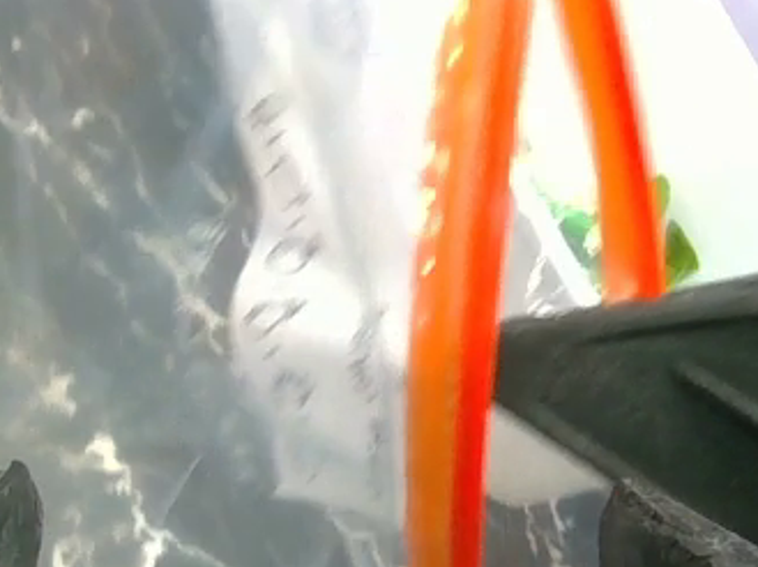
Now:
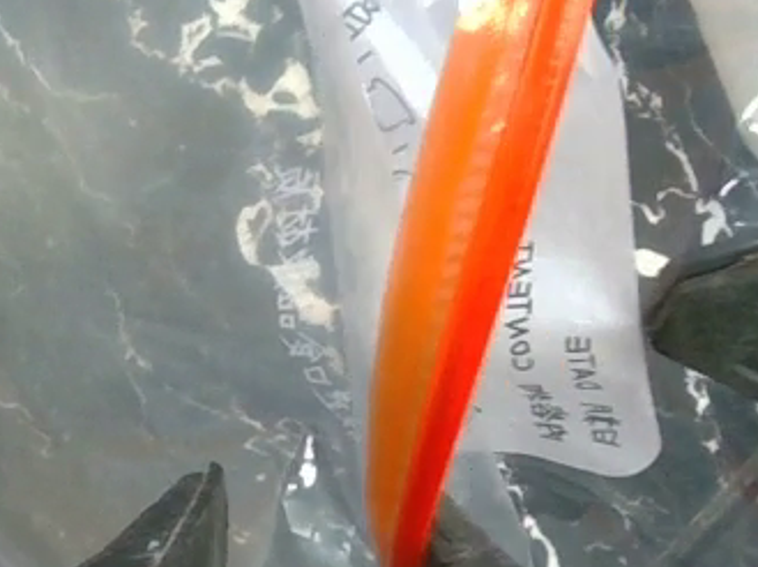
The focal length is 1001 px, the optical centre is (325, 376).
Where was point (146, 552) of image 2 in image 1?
on the gripper
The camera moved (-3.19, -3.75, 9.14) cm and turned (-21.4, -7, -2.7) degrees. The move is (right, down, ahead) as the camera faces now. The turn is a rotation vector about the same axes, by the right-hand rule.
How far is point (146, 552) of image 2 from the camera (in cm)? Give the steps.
Same point in image 1: it moves with the camera, so can't triangulate
Estimated depth ~ 11.2 cm
